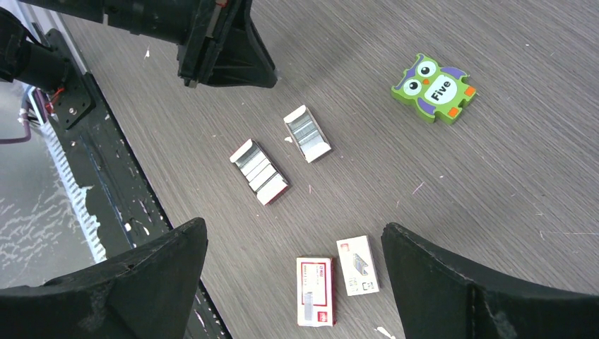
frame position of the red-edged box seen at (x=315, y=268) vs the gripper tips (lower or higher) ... lower
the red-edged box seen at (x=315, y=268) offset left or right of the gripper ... right by 0.9 in
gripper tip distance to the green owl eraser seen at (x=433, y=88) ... 9.1 in
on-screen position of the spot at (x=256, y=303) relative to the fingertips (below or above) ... below
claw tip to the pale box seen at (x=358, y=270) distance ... 7.3 in
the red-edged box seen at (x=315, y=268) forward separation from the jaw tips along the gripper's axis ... 1.8 in
